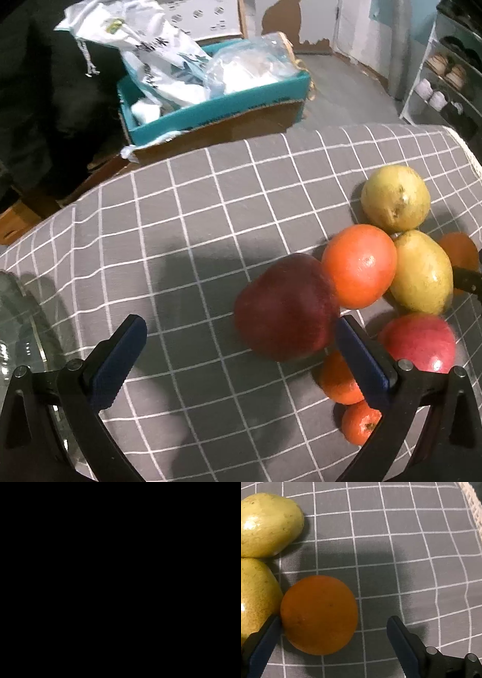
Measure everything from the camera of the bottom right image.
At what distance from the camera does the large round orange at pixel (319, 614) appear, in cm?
about 10 cm
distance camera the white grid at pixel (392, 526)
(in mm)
about 172 mm
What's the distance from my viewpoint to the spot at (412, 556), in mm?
about 166 mm
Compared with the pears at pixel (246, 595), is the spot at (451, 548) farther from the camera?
yes
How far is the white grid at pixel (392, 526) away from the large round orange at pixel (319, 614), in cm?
about 13 cm
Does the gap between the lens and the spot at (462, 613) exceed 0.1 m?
yes
